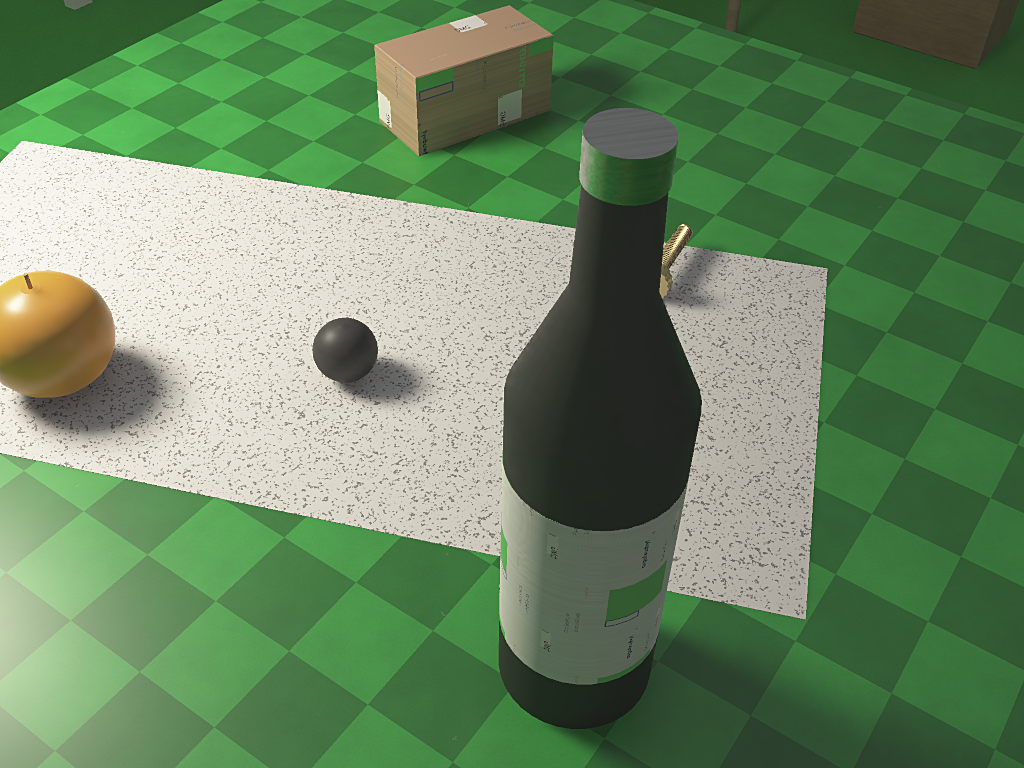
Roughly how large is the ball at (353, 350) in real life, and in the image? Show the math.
True size ≈ 3.9 cm
Opposite edges: (312, 350), (377, 350)
Size in pixels = 377 - 312 = 65 px
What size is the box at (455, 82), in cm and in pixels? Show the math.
True size ≈ 14.5 cm
Opposite edges: (379, 105), (552, 54)
Size in pixels = sqrt((552 - 379)^2 + (105 - 54)^2) = 180 px
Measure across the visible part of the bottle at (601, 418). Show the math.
True size ≈ 7.3 cm
Opposite edges: (503, 415), (699, 421)
Size in pixels = sqrt((699 - 503)^2 + (421 - 415)^2) = 196 px
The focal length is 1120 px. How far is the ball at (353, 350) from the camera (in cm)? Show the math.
Depth = focal length * true size / size in pixels = 1120 * 3.9 / 65 = 67.2 cm
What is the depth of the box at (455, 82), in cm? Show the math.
Depth = focal length * true size / size in pixels = 1120 * 14.5 / 180 = 90.2 cm
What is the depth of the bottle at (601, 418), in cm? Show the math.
Depth = focal length * true size / size in pixels = 1120 * 7.3 / 196 = 41.7 cm
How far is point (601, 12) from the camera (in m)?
1.069
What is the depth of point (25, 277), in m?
0.641
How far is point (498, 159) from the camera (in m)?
0.884
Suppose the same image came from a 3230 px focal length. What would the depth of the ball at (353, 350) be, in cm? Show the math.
Depth = focal length * true size / size in pixels = 3230 * 3.9 / 65 = 193.8 cm
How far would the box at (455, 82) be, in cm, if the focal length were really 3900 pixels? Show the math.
Depth = focal length * true size / size in pixels = 3900 * 14.5 / 180 = 314.2 cm
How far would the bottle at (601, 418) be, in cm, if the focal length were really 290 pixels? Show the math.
Depth = focal length * true size / size in pixels = 290 * 7.3 / 196 = 10.8 cm
